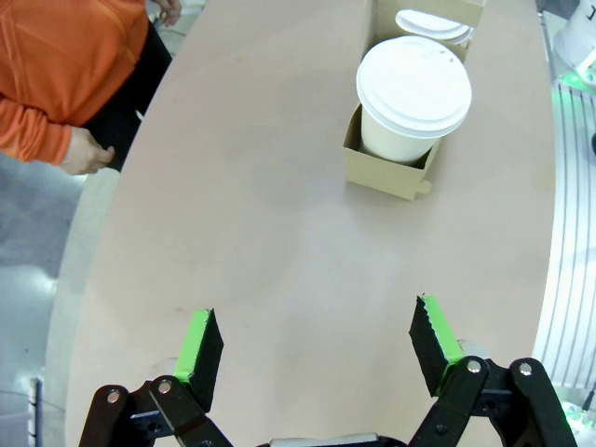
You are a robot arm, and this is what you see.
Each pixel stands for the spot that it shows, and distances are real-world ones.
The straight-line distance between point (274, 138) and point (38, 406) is 210 centimeters.
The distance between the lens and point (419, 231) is 37 centimeters.
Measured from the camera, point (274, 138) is 43 centimeters away.
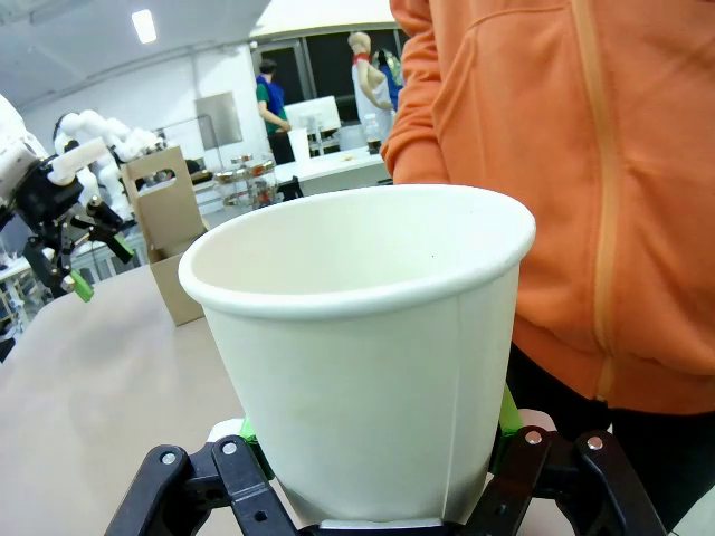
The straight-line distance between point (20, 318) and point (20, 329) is 11 centimeters.
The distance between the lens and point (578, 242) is 23 centimeters.
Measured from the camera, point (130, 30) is 346 centimeters away.
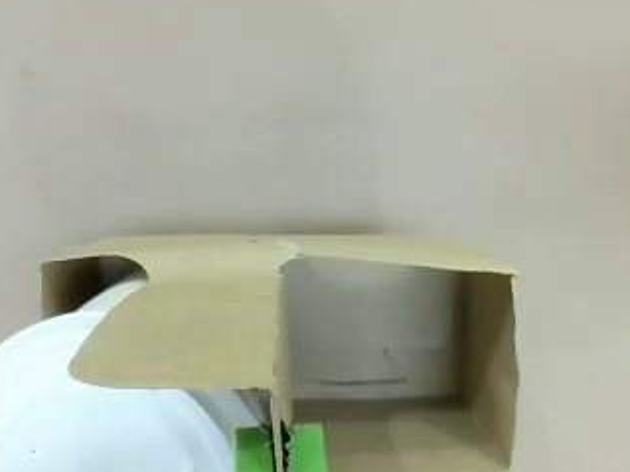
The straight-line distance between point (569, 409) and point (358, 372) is 15 centimeters.
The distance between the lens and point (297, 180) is 44 centimeters.
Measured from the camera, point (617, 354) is 46 centimeters away.
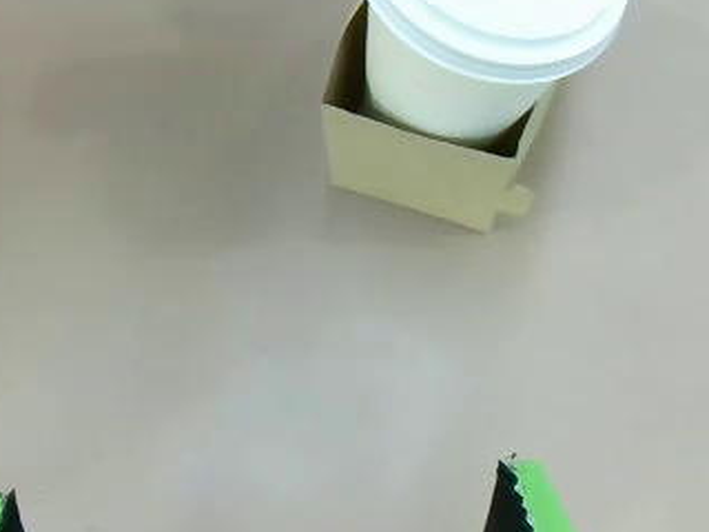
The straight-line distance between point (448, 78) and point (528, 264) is 15 centimeters.
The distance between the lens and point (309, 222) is 40 centimeters.
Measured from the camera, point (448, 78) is 26 centimeters away.
